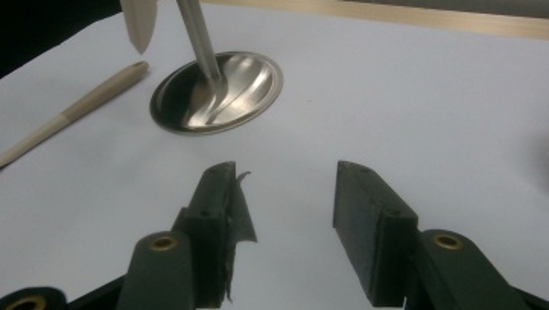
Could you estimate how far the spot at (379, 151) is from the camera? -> 27.0 cm
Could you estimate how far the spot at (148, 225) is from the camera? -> 25.3 cm
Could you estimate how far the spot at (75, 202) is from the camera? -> 27.9 cm
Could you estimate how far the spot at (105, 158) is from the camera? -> 31.1 cm
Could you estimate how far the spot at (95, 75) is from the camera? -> 42.1 cm
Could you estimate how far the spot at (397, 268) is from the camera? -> 7.4 cm
